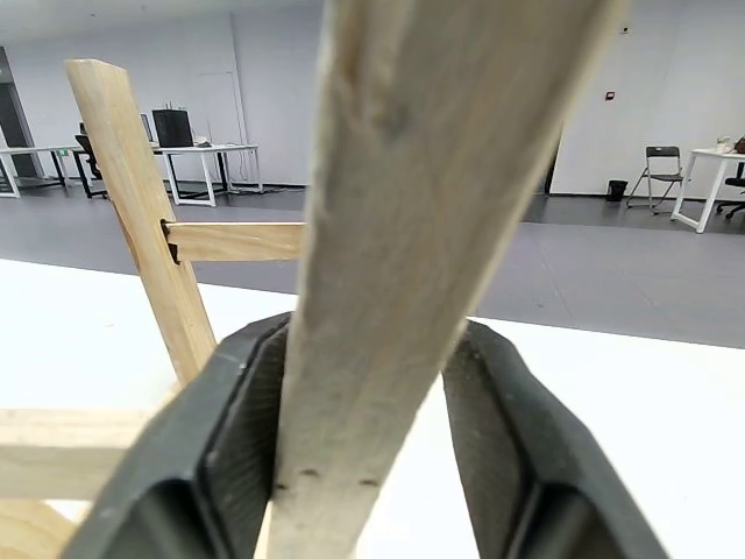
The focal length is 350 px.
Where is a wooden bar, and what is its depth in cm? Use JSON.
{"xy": [198, 241], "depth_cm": 21.5}
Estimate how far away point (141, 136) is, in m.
0.20
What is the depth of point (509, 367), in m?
0.07
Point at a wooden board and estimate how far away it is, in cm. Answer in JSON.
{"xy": [101, 87], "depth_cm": 16.8}
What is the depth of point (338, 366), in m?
0.06
